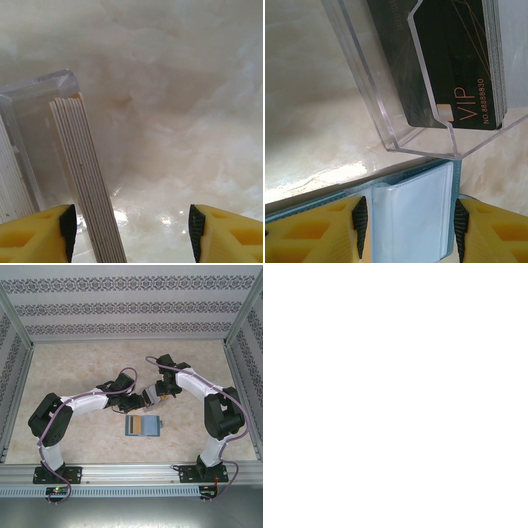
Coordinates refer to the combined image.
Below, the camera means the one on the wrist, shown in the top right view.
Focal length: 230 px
Depth-wise, along the approach, the dark VIP card at 454,52 lies in front of the fingers by 1.6 inches.
The side offset from the fingertips to the dark VIP card at 454,52 works out to 0.8 inches to the right.
In the wrist camera frame, the gripper points at the dark VIP card at 454,52 by going up.
